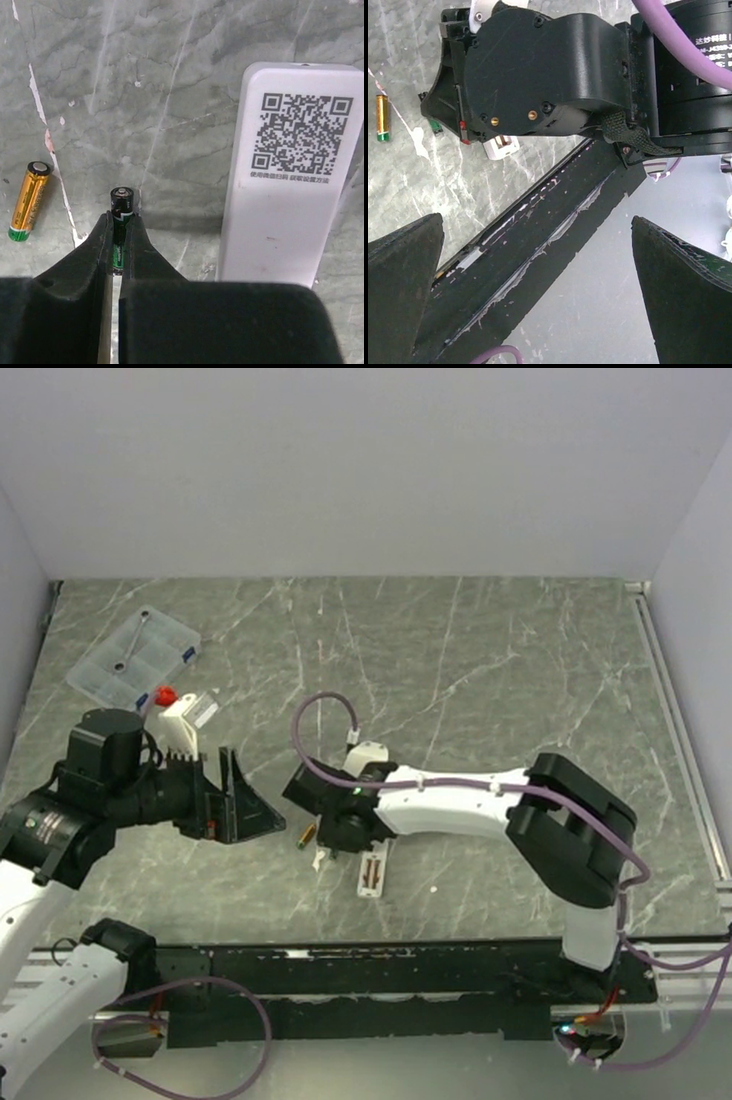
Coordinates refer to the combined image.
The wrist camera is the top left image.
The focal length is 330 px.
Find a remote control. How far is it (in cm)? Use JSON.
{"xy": [293, 174], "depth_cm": 10.8}
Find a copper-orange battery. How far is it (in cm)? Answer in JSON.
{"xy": [30, 201], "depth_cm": 15.1}
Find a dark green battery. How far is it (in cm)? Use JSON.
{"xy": [121, 202], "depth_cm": 14.1}
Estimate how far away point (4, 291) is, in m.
0.032
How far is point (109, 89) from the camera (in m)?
0.130
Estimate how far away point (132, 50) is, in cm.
12.2
